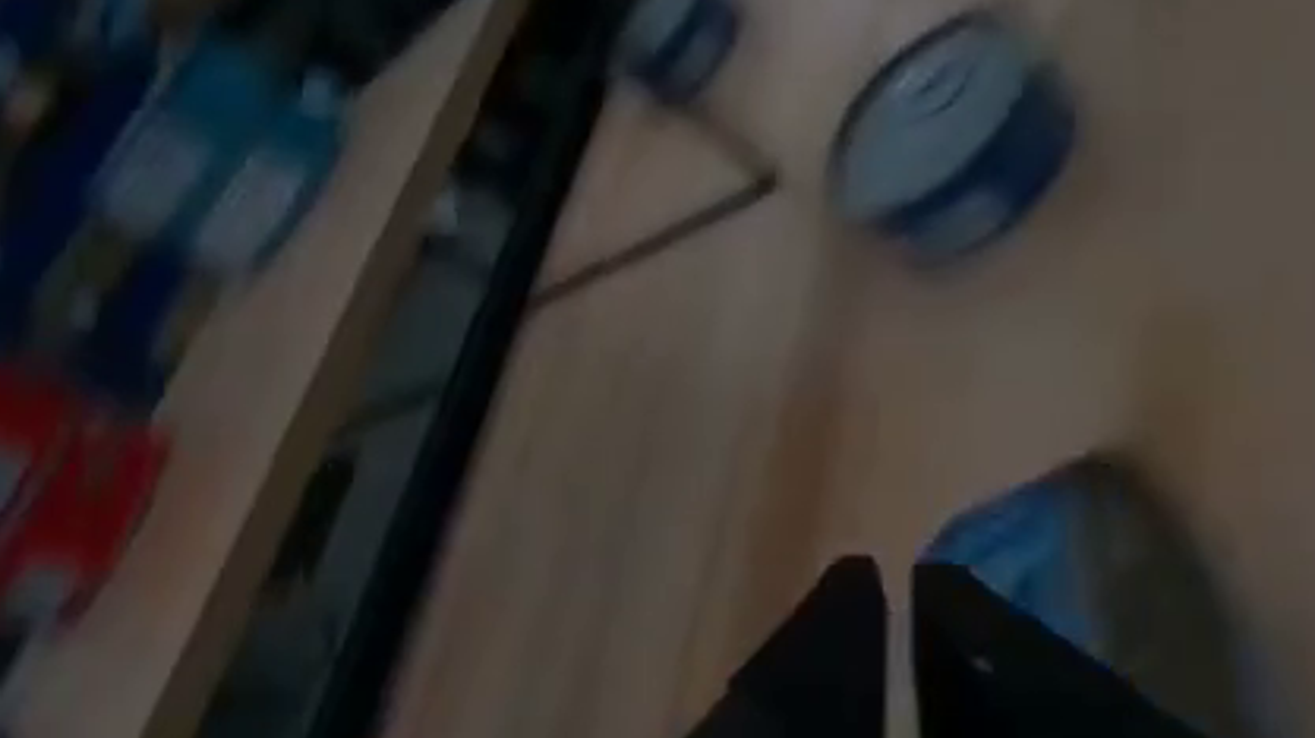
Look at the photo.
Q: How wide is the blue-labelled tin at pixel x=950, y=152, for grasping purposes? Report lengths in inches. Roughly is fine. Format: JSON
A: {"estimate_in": 3}
